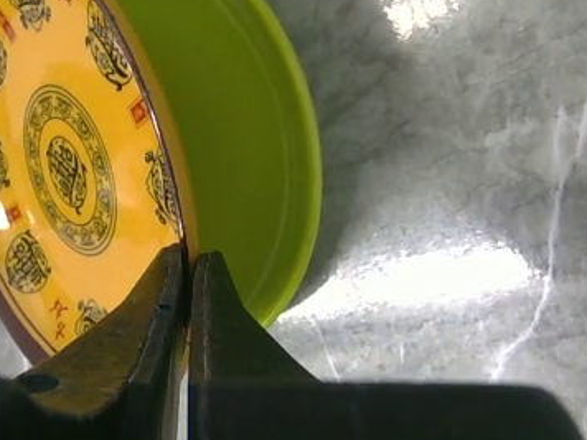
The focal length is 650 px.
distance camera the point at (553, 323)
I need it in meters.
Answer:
0.18
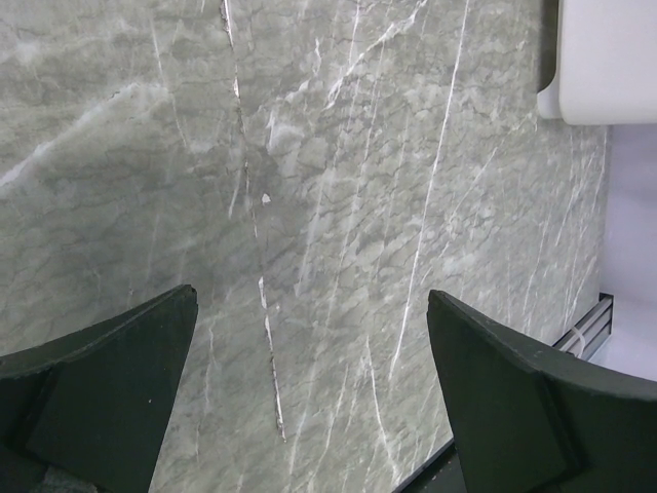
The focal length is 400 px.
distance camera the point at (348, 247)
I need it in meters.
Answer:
0.26
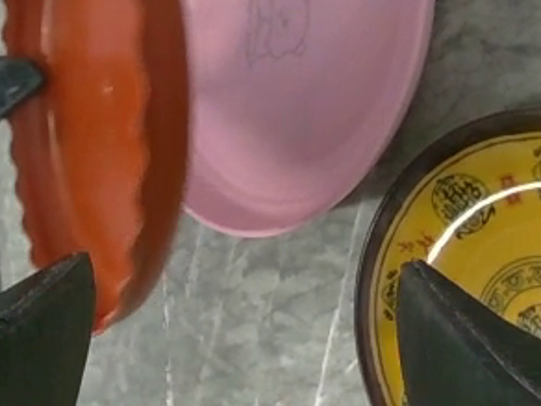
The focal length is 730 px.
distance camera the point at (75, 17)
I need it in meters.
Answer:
0.29
